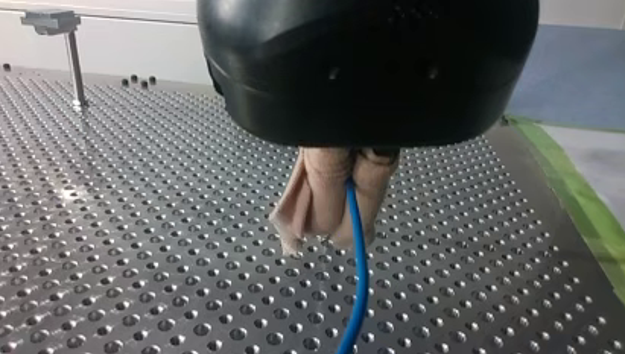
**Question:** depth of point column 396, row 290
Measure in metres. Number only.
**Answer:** 0.291

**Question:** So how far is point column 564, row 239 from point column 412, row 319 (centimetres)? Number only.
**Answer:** 17.3

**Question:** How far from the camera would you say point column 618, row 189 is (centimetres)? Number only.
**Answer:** 46.9

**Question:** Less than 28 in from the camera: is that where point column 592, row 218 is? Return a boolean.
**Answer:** True

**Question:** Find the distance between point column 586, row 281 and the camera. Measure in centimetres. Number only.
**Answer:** 31.2

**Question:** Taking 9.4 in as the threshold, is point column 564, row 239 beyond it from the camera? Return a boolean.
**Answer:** True

